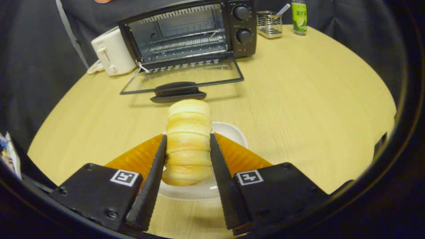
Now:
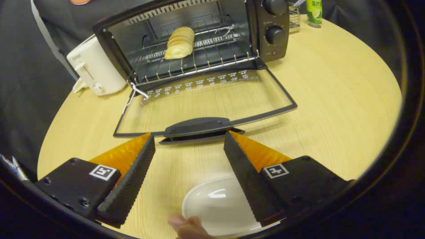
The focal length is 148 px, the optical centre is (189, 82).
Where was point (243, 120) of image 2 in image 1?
[204, 83]
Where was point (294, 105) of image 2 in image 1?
[243, 79]
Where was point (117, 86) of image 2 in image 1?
[127, 69]
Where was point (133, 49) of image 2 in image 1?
[144, 42]
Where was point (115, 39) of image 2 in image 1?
[132, 32]
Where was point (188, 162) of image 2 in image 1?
[165, 114]
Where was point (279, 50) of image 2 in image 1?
[249, 48]
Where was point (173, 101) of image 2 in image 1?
[166, 79]
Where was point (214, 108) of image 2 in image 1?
hidden
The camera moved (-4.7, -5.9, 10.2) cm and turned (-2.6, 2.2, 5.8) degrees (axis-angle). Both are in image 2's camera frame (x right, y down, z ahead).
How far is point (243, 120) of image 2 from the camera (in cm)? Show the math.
Match in image 1: (204, 83)
Lens distortion: too large to triangulate
Depth ≈ 15.7 cm
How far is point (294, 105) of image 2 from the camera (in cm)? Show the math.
Match in image 1: (243, 79)
Lens distortion: too large to triangulate
Depth ≈ 14.8 cm
